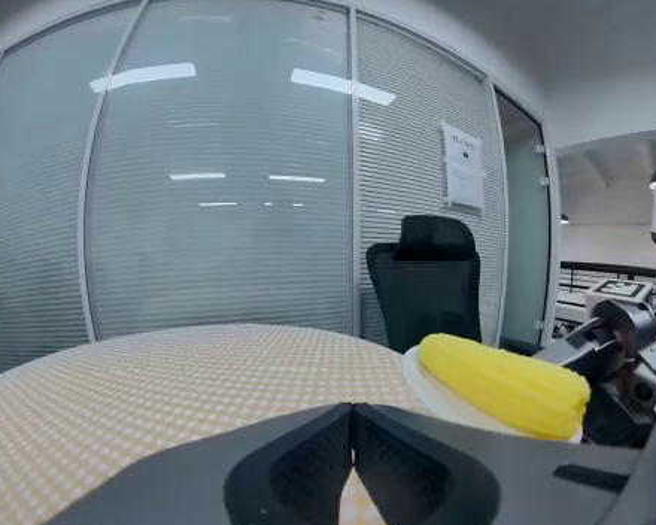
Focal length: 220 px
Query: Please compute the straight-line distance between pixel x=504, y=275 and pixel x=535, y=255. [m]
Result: 0.885 m
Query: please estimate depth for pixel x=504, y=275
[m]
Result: 1.259 m
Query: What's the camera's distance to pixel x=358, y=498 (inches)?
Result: 4.9 in
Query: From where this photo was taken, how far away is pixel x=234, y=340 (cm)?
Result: 53.0 cm
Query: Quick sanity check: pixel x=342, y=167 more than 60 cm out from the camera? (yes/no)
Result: Yes
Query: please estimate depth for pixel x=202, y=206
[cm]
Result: 76.6 cm
